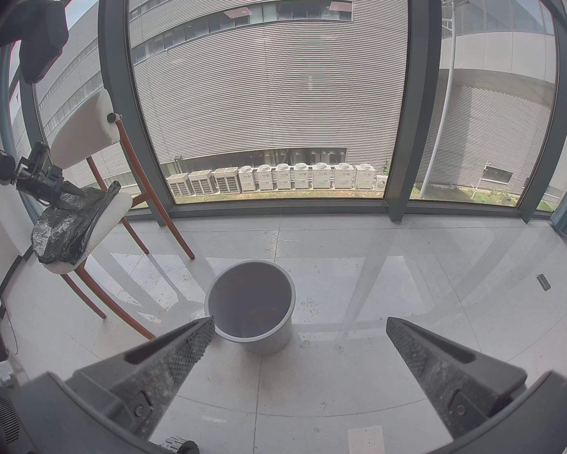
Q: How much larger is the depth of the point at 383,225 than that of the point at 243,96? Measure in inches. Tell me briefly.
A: I'd say 5.5 inches.
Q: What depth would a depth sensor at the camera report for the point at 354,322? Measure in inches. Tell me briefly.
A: The depth is 21.5 inches.
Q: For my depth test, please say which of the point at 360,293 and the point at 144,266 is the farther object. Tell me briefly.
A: It would be the point at 144,266.
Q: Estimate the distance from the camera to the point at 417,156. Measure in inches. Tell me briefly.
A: Roughly 26.3 inches from the viewpoint.
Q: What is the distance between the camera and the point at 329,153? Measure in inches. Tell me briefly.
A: That's 34.8 inches.
